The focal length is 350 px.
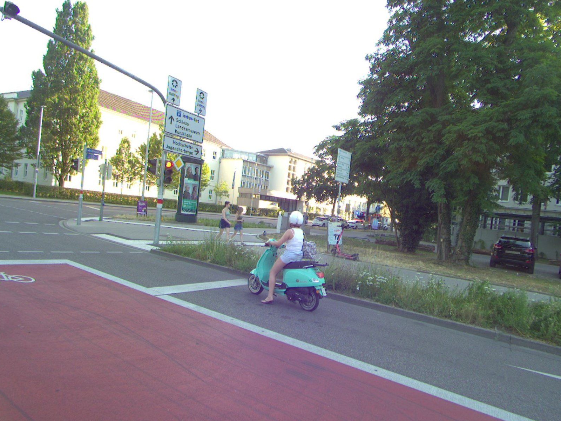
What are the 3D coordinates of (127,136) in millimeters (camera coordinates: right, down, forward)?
(-25260, -11694, 57619)

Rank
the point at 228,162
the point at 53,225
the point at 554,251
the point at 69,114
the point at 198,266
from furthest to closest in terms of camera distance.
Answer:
the point at 228,162
the point at 69,114
the point at 554,251
the point at 53,225
the point at 198,266

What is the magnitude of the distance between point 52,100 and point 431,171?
39.3 metres

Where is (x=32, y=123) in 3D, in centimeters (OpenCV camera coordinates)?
(-2649, -890, 3764)

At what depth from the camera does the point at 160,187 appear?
51.5 m

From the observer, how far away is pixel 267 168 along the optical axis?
80.3 m

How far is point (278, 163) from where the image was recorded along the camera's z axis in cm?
7984

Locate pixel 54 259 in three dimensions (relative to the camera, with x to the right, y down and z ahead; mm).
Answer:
(-5115, 1065, 7888)

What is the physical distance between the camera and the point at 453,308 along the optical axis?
651cm

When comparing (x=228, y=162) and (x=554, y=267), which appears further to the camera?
(x=228, y=162)

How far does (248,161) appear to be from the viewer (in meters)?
75.5

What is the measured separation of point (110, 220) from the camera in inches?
854

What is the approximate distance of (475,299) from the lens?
22.4 ft

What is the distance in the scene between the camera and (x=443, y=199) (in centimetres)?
1613

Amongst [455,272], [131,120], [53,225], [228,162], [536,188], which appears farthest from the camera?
[228,162]

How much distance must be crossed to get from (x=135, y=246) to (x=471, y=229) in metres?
13.7

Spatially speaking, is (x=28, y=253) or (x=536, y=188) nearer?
(x=28, y=253)

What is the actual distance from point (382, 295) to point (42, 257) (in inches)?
300

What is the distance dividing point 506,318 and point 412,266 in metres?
5.84

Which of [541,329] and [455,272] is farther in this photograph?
[455,272]

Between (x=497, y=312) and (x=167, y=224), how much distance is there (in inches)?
789

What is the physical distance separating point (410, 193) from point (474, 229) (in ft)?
18.2

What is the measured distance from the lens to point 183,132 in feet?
42.5
